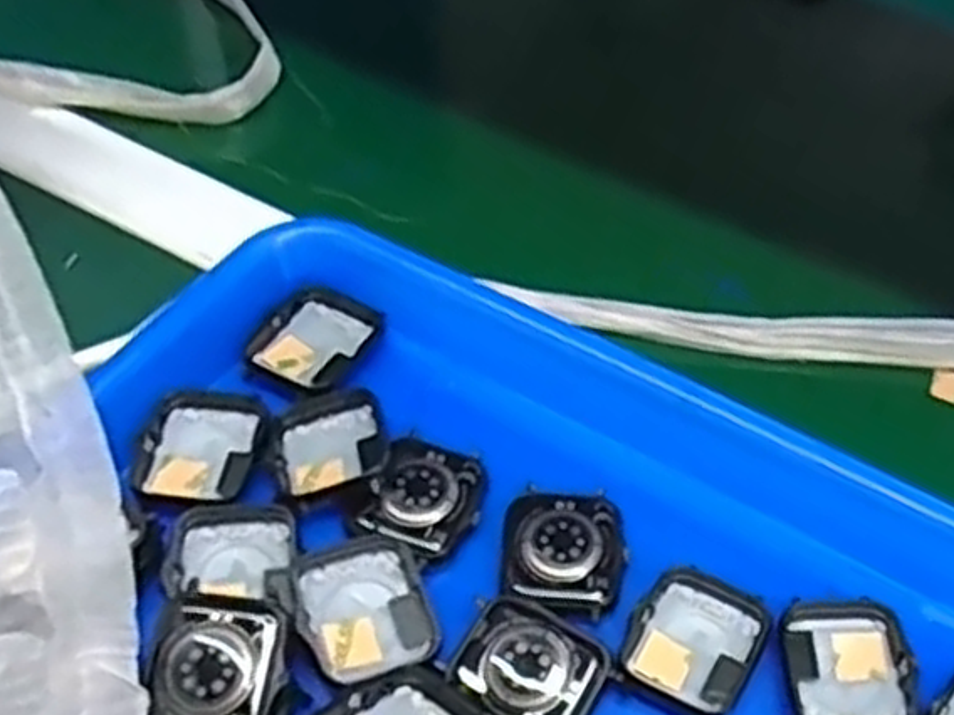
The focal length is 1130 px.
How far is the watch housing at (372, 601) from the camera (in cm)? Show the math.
Endpoints: (340, 544), (383, 674)
Real size ≈ 4.1 cm
Apparent size = √((383 - 340)² + (674 - 544)²) = 137 px
Depth = focal length · real size / apparent size = 1130 · 4.1 / 137 = 33.8 cm
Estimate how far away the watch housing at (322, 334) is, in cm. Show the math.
Endpoints: (344, 295), (276, 381)
Real size ≈ 3.9 cm
Apparent size = √((344 - 276)² + (381 - 295)²) = 110 px
Depth = focal length · real size / apparent size = 1130 · 3.9 / 110 = 40.1 cm
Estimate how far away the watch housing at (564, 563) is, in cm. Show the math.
Endpoints: (563, 493), (563, 614)
Real size ≈ 3.8 cm
Apparent size = 614 - 493 = 121 px
Depth = focal length · real size / apparent size = 1130 · 3.8 / 121 = 35.5 cm
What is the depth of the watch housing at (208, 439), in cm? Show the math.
Endpoints: (138, 446), (259, 446)
Real size ≈ 4.0 cm
Apparent size = 259 - 138 = 121 px
Depth = focal length · real size / apparent size = 1130 · 4.0 / 121 = 37.4 cm
